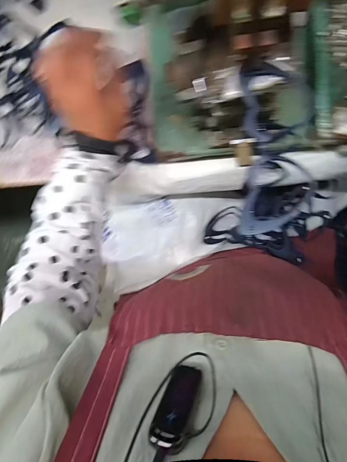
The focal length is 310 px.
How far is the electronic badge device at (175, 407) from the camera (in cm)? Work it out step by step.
Opposite edges: (189, 366), (160, 447)
Real size ≈ 6.3 cm
Apparent size = √((189 − 160)² + (447 − 366)²) = 86 px
Depth = focal length × real size ÷ apparent size = 310 × 6.3 ÷ 86 = 22.7 cm
